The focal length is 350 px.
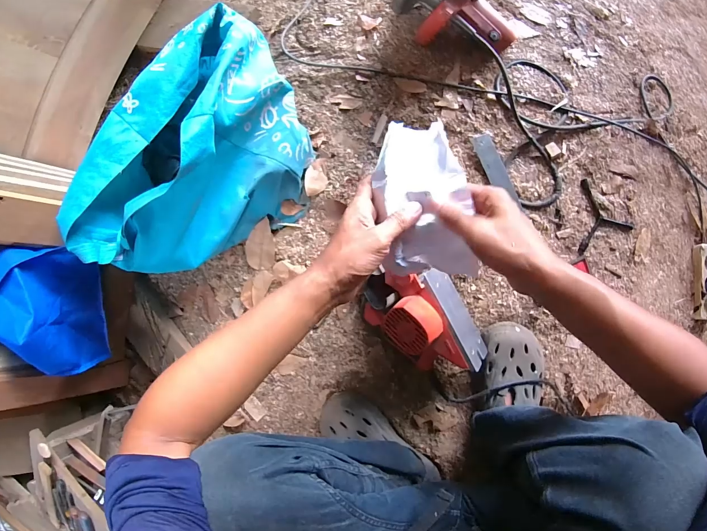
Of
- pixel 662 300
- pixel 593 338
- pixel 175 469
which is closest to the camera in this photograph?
pixel 175 469

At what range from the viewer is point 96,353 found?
52.7 centimetres

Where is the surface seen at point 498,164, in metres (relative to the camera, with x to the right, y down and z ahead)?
(0.248, -0.176, 0.546)

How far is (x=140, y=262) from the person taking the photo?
0.417 metres

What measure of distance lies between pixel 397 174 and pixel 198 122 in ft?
0.764

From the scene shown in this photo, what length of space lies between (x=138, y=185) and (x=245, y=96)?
33.8cm

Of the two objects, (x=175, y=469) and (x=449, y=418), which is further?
(x=449, y=418)

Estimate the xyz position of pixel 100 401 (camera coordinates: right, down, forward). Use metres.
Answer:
(-0.627, 0.328, 0.639)

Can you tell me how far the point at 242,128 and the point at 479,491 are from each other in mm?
665

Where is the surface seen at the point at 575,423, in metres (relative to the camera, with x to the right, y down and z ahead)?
(0.219, 0.157, 0.267)

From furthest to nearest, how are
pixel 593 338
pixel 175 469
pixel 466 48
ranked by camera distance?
1. pixel 466 48
2. pixel 593 338
3. pixel 175 469

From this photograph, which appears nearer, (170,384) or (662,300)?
(170,384)

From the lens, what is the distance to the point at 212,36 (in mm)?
499

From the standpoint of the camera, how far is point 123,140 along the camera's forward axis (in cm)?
40.1

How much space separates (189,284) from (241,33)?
48.6 centimetres

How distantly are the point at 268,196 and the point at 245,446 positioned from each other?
40.6 centimetres

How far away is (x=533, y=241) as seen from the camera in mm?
277

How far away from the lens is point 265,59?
1.581ft

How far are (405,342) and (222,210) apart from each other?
0.355 m

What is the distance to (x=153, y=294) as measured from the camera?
0.656 meters

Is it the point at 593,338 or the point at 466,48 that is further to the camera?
the point at 466,48

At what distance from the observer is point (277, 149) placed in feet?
1.719

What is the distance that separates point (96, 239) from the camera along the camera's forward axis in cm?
39.9
